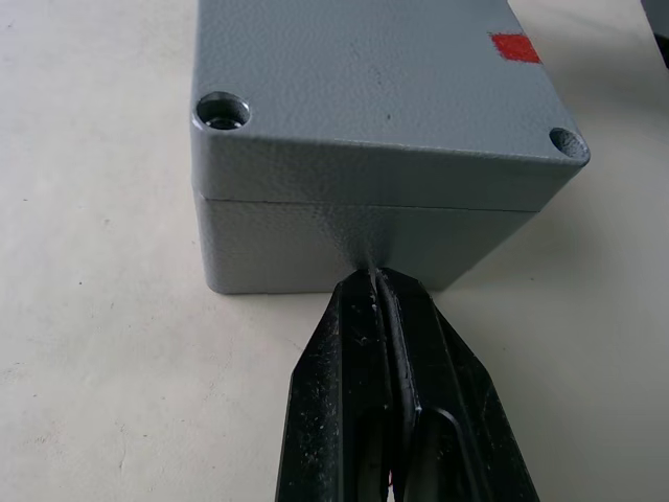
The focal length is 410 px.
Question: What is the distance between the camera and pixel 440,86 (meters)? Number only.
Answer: 0.074

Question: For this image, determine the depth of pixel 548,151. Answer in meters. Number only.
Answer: 0.069

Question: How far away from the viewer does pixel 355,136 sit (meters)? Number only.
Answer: 0.061

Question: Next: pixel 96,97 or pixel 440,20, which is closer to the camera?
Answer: pixel 440,20

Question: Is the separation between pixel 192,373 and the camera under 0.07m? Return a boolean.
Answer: False

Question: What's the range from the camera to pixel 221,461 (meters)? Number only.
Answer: 0.085

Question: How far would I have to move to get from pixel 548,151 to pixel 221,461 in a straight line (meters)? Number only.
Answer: 0.087

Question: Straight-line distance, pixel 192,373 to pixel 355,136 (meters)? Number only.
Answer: 0.066

